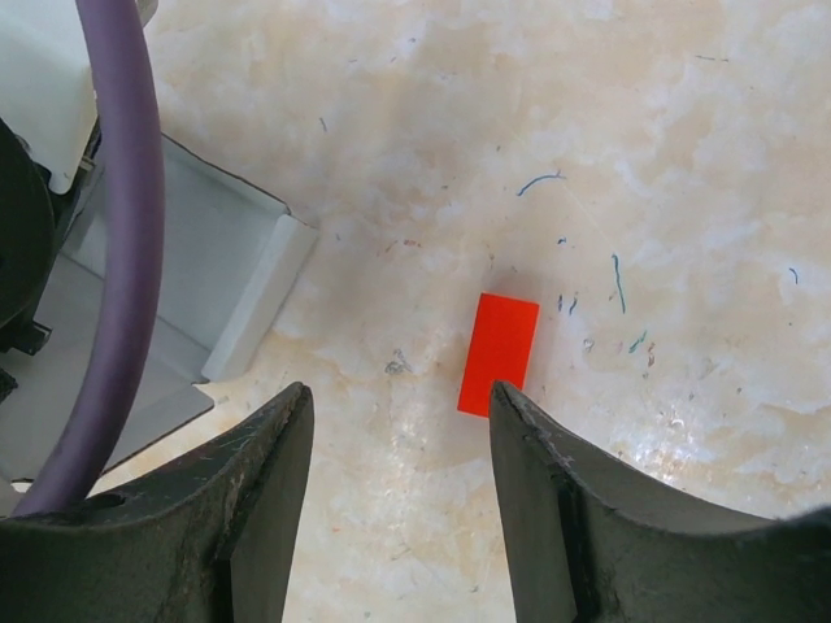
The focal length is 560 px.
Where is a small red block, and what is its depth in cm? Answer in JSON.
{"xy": [505, 325], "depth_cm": 23.0}
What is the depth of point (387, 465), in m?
0.250
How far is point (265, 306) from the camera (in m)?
0.252
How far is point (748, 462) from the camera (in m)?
0.220
